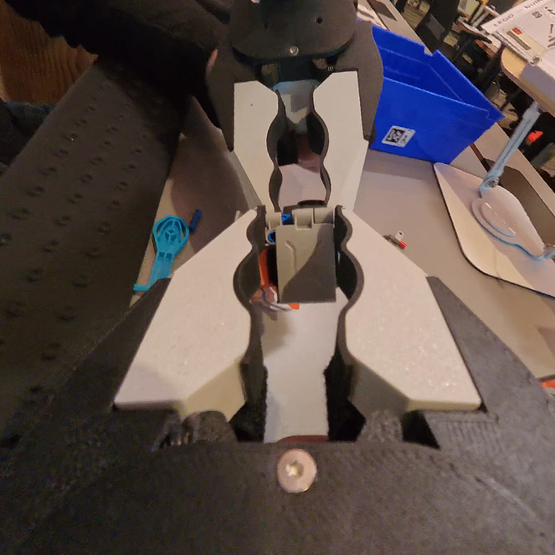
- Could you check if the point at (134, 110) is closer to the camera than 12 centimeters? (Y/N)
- N
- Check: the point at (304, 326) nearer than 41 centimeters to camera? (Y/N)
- Y
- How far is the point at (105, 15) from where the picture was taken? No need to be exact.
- Relative to the camera, the point at (105, 15) sits at a depth of 30 centimeters.
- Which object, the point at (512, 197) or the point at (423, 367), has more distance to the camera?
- Ranking the point at (512, 197) and the point at (423, 367) by depth, the farther comes out as the point at (512, 197).
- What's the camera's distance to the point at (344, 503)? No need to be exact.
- The distance from the camera to the point at (344, 503) is 5 centimeters.
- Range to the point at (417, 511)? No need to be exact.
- From where the picture was taken, the point at (417, 511) is about 5 centimeters away.
